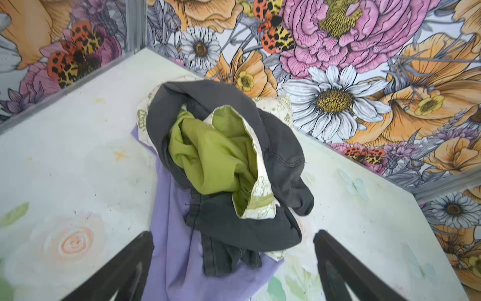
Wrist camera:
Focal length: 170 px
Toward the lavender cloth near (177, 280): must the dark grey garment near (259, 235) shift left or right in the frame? left
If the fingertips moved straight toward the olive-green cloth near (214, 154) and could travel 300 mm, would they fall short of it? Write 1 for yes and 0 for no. 0
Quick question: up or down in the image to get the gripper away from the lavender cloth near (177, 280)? up
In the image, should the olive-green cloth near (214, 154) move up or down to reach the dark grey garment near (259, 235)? down
